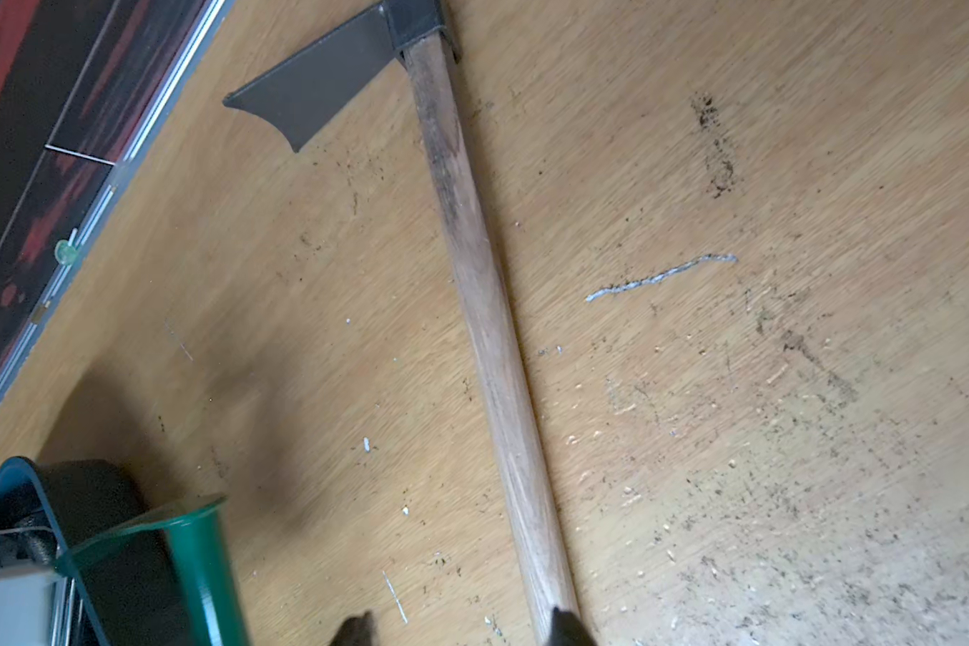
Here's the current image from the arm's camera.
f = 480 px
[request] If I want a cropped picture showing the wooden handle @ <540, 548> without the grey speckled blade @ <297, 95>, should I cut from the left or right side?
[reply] Left
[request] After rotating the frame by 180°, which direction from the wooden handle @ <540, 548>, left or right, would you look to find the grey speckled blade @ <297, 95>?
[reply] Right
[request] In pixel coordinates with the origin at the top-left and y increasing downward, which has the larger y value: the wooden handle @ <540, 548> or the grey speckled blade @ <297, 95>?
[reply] The wooden handle
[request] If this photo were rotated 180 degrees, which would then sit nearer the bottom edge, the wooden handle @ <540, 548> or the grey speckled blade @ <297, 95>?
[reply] The grey speckled blade
